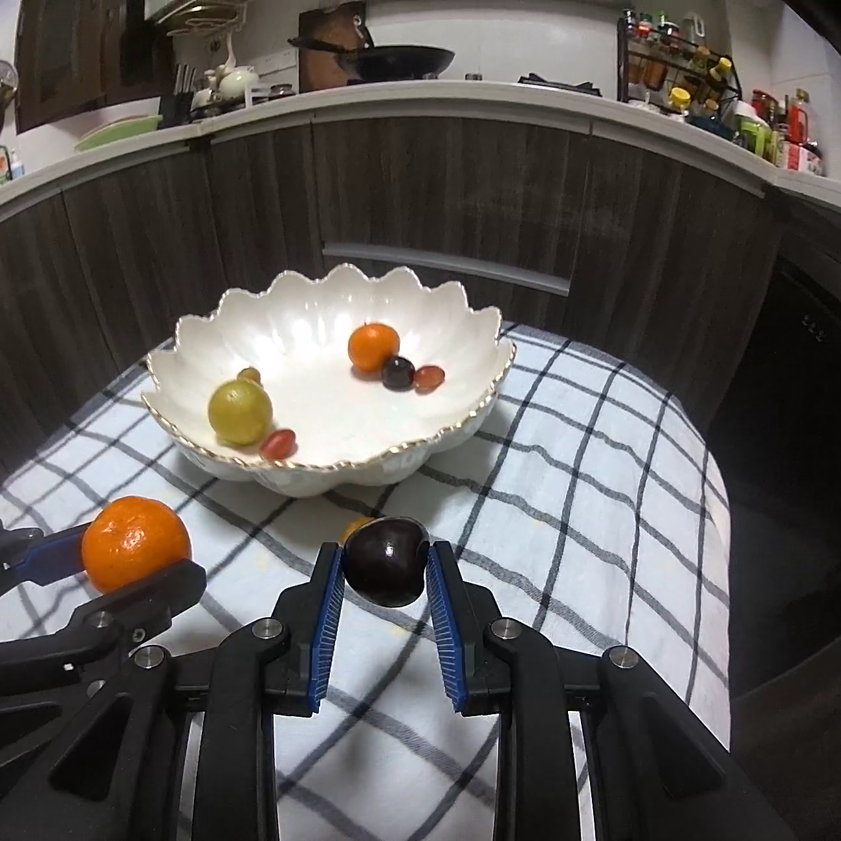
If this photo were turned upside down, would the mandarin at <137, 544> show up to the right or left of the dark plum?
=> Right
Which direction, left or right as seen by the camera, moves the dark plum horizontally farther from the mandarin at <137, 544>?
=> Right
